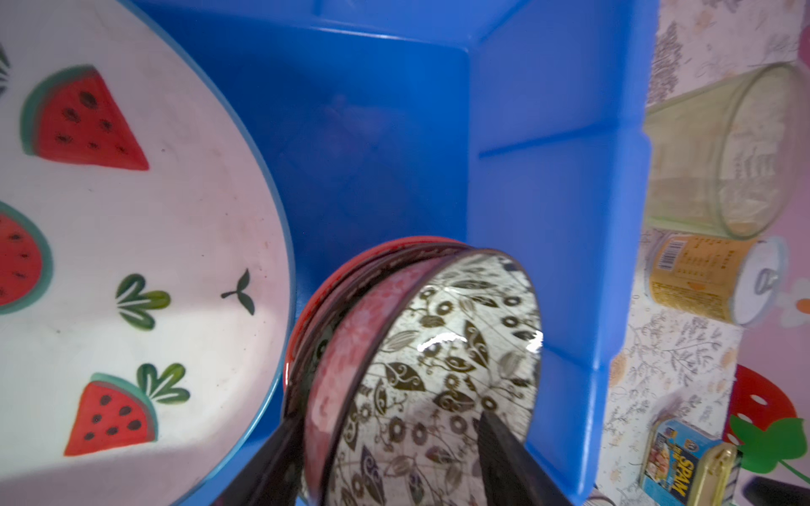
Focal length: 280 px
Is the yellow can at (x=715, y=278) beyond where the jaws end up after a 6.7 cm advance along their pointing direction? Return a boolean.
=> true
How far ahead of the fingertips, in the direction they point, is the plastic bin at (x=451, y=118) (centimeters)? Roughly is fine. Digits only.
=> 14
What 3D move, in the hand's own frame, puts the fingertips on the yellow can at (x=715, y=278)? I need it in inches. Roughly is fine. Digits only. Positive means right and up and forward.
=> +11, -1, +6
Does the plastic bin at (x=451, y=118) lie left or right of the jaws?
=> right
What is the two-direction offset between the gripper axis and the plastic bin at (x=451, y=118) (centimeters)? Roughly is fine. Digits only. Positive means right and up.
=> +4, +8
